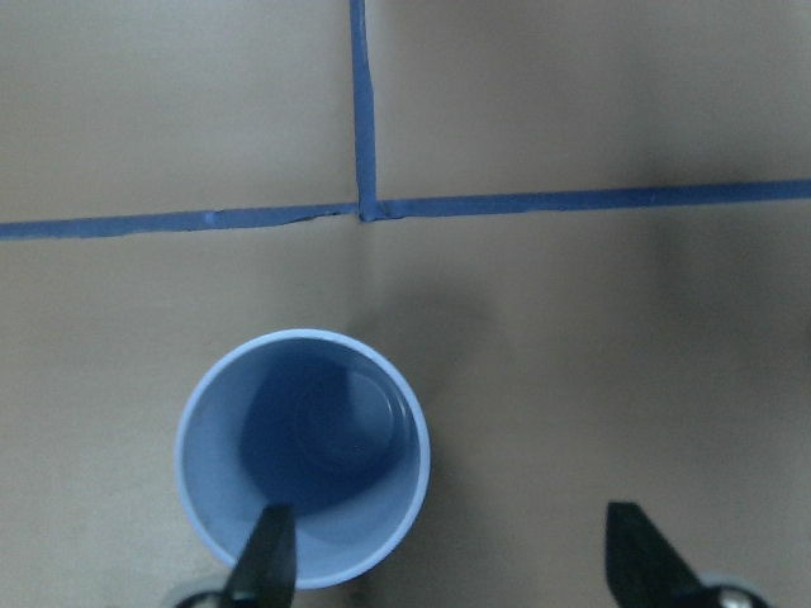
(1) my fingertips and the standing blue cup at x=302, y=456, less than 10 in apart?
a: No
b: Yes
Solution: b
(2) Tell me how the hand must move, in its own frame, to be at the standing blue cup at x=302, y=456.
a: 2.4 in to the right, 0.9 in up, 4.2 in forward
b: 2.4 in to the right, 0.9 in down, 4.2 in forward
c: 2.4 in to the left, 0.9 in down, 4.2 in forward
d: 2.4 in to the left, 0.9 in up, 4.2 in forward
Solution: c
